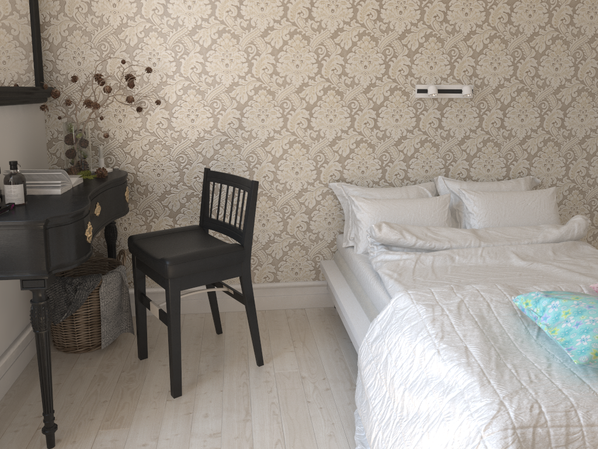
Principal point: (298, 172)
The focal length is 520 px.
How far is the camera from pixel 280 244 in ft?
9.48

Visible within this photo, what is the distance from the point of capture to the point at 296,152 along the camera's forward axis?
2.82 metres

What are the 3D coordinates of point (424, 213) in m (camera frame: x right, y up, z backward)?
(0.64, -0.21, -2.62)

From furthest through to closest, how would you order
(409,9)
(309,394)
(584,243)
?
(409,9), (584,243), (309,394)

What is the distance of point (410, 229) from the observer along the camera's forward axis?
8.11 ft

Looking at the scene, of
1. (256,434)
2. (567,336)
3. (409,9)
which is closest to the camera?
(567,336)

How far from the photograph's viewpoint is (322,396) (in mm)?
2109

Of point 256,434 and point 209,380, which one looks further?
point 209,380

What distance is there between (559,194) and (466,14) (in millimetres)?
1199

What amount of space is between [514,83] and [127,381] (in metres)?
2.50

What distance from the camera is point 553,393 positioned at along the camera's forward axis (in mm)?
1263

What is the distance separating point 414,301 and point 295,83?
143cm

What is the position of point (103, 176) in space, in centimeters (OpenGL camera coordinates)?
(-92, -2, -241)

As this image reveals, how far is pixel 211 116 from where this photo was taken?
8.96 ft

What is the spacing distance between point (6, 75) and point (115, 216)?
2.50ft

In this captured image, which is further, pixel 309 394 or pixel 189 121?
pixel 189 121

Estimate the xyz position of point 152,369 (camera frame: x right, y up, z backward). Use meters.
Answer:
(-0.66, -0.88, -2.30)

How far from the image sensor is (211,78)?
2.70 m

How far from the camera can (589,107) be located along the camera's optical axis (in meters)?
3.00

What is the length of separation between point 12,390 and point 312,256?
155 cm

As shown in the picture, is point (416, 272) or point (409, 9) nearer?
point (416, 272)

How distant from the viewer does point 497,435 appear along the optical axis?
1164mm

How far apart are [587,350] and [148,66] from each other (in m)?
2.25
